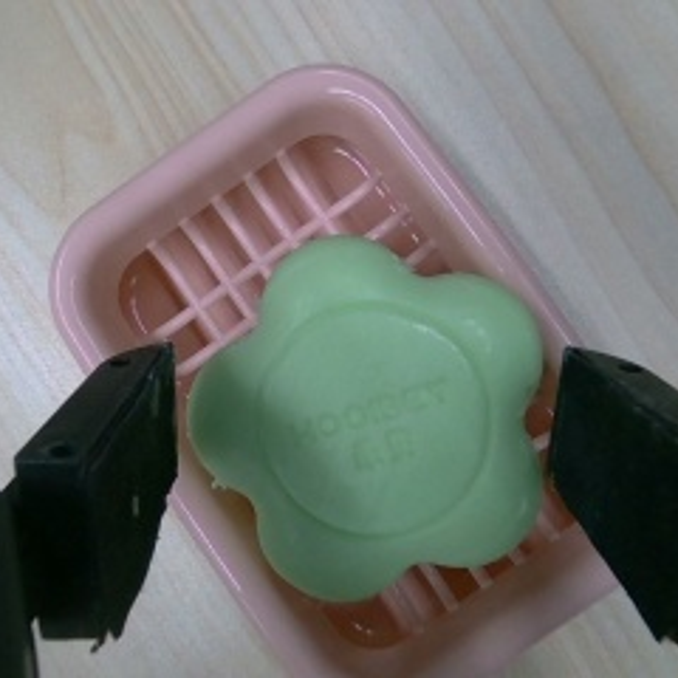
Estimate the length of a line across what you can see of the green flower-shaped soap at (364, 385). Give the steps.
Real size ≈ 6.2 cm
Endpoints: (364, 238), (364, 600)
Size in the image = 600 − 238 = 362 px
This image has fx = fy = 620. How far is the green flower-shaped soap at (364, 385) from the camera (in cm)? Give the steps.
Distance from the camera = focal length × real size ÷ size in the image = 620 × 6.2 ÷ 362 = 10.6 cm
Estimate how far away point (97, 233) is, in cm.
12.6
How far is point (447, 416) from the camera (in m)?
0.101
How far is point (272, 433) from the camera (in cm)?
10.3
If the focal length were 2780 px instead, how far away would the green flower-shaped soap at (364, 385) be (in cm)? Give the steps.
Distance from the camera = focal length × real size ÷ size in the image = 2780 × 6.2 ÷ 362 = 47.6 cm
